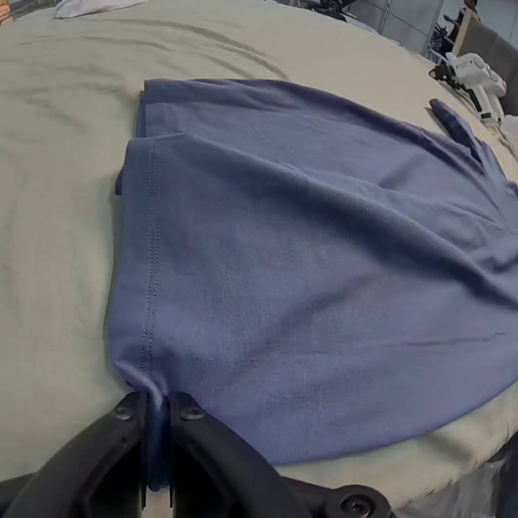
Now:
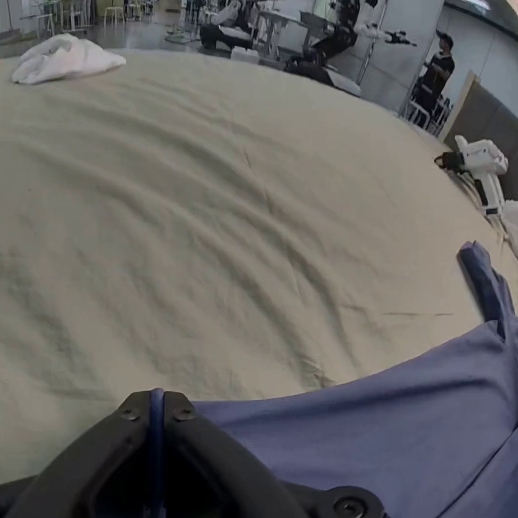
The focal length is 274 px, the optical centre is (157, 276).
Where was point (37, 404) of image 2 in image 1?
[106, 99]
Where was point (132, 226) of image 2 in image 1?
[160, 52]
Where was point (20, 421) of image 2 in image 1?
[95, 105]
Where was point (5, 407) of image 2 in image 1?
[86, 103]
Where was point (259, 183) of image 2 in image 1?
[242, 41]
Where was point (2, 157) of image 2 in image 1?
[69, 43]
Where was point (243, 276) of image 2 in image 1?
[226, 64]
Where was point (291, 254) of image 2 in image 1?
[259, 62]
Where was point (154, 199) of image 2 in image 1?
[173, 45]
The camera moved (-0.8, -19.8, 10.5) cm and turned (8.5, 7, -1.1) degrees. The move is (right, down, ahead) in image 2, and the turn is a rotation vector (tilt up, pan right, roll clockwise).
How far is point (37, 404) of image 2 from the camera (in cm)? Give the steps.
Match in image 1: (106, 99)
Lens distortion: too large to triangulate
Depth ≈ 12.5 cm
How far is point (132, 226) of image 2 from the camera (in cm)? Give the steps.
Match in image 1: (160, 52)
Lens distortion: too large to triangulate
Depth ≈ 19.6 cm
